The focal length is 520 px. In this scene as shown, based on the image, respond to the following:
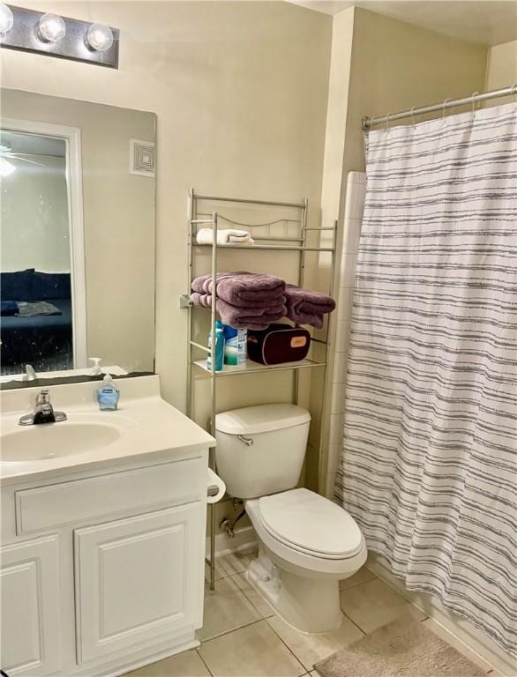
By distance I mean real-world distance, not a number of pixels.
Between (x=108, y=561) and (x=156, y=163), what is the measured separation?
137 cm

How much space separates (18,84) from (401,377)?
1709mm

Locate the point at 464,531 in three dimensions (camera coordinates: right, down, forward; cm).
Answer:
(73, 69, 185)

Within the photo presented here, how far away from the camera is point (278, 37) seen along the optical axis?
2080 mm

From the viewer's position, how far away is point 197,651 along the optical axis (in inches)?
72.1

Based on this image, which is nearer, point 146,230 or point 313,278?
point 146,230

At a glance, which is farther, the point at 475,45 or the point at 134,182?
the point at 475,45

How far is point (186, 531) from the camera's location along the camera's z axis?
171 centimetres

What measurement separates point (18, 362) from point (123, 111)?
0.95 metres

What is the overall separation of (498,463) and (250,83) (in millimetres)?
1691

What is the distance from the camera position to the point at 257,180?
2.17 meters

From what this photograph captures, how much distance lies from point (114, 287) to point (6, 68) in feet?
2.52

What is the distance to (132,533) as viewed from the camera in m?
1.61

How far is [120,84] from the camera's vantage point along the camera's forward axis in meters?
1.82

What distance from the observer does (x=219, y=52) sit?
6.50 ft

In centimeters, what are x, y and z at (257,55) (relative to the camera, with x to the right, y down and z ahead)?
(-1, -112, 206)

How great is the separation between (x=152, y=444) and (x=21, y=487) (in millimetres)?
380

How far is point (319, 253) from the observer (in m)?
2.36

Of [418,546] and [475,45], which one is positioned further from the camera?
[475,45]

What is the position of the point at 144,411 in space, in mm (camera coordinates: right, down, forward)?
(-423, 269, 1923)

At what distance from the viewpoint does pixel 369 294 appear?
2197mm
